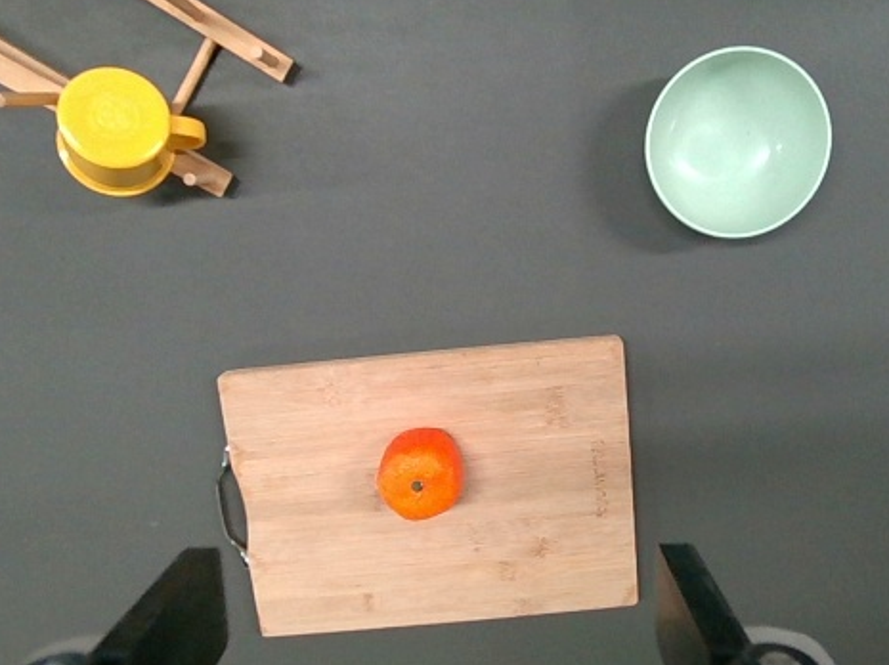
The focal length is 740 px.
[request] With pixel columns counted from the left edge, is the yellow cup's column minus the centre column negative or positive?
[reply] negative
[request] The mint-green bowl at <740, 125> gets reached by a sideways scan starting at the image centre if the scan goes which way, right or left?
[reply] right
